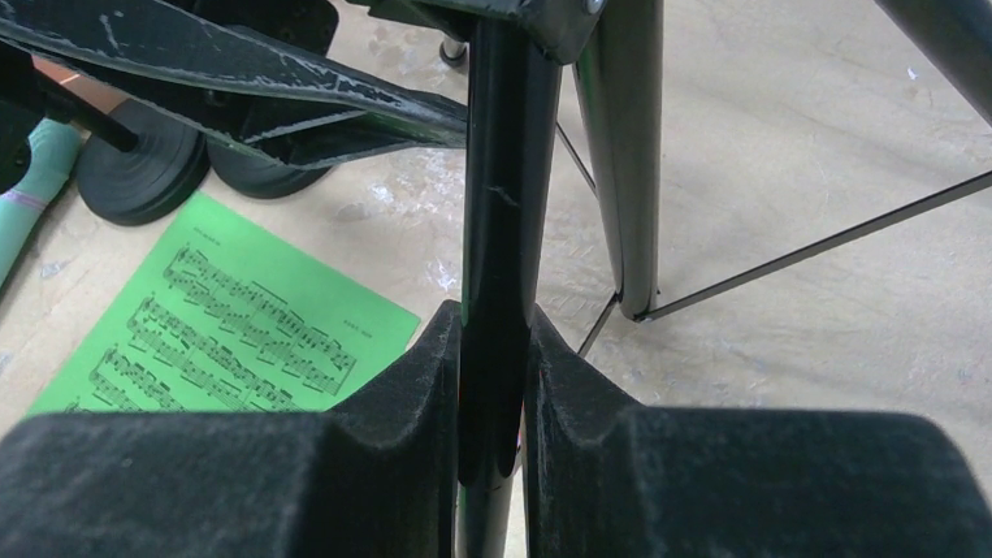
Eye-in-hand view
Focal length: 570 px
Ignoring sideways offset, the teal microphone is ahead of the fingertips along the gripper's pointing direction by 191 millimeters.
